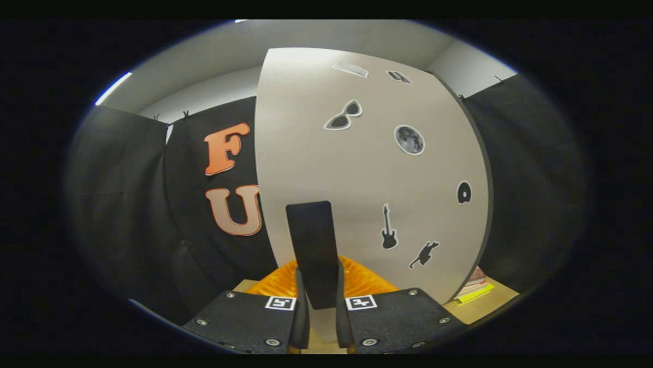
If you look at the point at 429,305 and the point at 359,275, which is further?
the point at 359,275

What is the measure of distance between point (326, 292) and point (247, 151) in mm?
513

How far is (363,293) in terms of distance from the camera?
0.262 feet

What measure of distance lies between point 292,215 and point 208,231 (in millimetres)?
512

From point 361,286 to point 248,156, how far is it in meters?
0.525

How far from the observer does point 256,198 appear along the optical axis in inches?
19.33

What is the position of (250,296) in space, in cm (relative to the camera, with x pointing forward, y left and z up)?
(6.7, 4.0, -6.7)

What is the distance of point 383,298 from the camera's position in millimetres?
65

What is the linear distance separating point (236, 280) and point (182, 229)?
0.891 ft

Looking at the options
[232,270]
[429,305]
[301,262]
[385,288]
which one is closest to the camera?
[429,305]

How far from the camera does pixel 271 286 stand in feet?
0.283

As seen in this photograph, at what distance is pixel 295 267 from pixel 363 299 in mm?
65

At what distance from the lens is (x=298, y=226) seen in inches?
4.51

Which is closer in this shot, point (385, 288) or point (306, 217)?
point (385, 288)

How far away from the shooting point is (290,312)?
0.057 meters

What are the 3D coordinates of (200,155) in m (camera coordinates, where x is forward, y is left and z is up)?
(0.457, 0.416, 0.113)

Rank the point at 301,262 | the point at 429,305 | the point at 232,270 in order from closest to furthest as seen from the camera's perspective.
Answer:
the point at 429,305 < the point at 301,262 < the point at 232,270

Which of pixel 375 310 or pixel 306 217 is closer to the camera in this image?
pixel 375 310

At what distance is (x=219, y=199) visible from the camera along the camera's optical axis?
46.0 centimetres

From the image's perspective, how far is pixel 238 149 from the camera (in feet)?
1.617

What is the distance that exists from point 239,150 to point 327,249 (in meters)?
0.501

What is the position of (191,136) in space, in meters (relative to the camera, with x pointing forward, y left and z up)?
(0.453, 0.467, 0.195)

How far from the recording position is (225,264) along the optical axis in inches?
17.80
